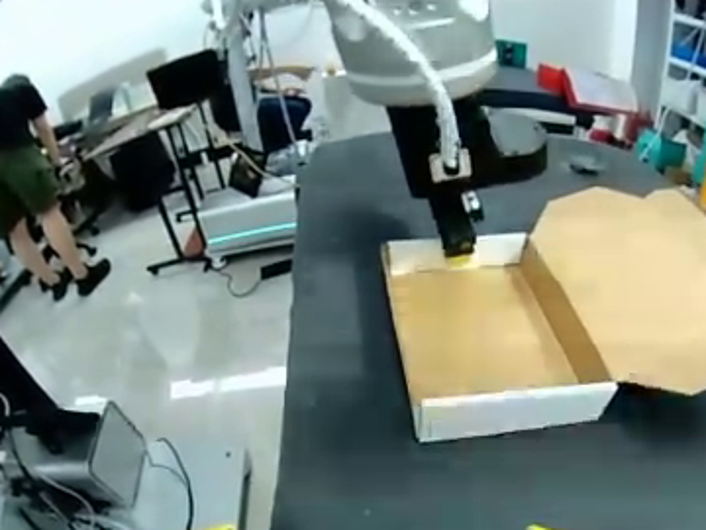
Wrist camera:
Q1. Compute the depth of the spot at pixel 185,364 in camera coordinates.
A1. Roughly 1.415 metres.

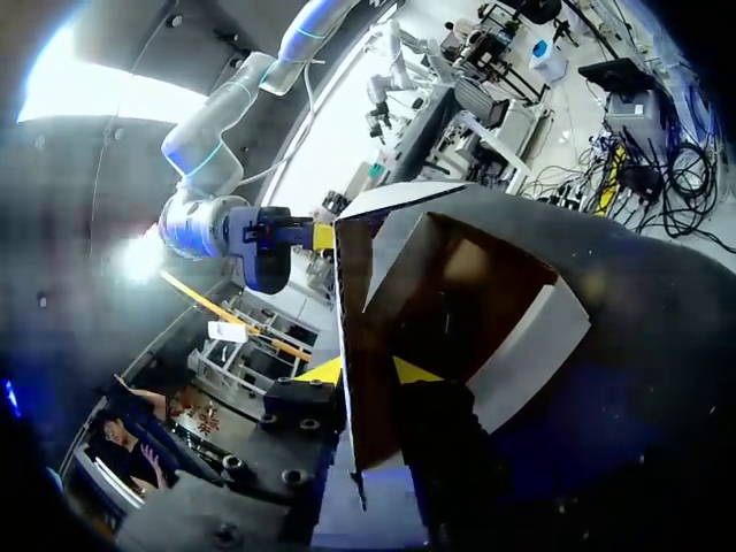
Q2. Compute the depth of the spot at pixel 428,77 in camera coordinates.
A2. Roughly 1.443 metres.

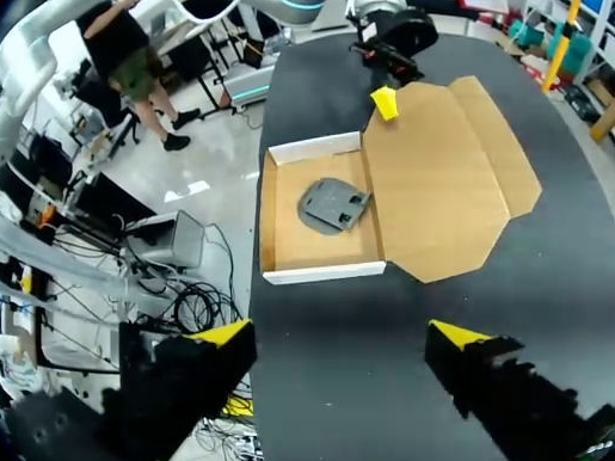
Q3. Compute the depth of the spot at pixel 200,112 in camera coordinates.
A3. Roughly 1.903 metres.

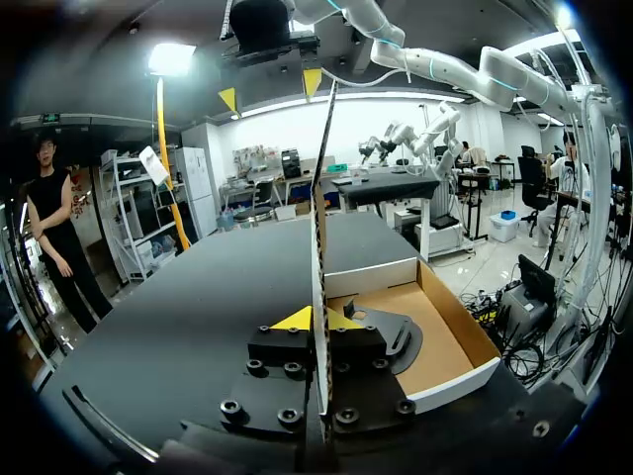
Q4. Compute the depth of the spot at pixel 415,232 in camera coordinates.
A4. Roughly 1.728 metres.

